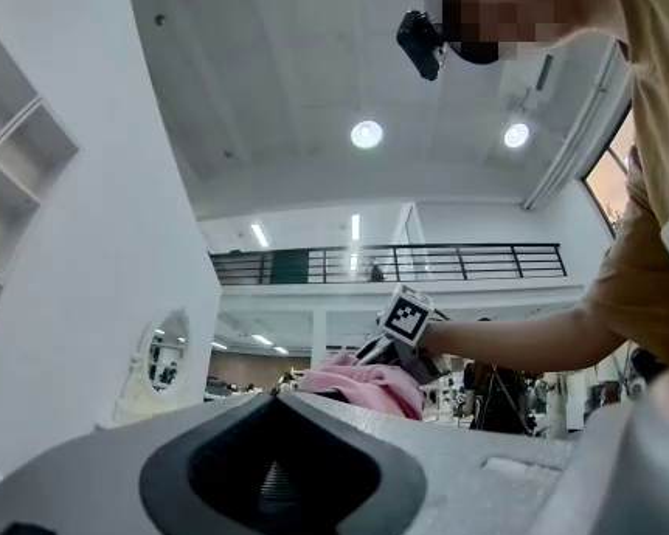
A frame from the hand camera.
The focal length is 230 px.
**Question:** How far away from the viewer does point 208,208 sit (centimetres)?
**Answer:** About 563.5 cm from the camera.

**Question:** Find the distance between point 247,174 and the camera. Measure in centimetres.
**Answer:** I'd say 590.3 cm.

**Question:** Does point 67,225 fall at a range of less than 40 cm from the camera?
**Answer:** no

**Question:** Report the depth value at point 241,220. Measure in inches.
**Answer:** The depth is 248.2 in.

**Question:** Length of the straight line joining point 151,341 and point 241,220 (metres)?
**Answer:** Around 5.610 m, point to point.

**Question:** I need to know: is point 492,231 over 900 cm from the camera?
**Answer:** no

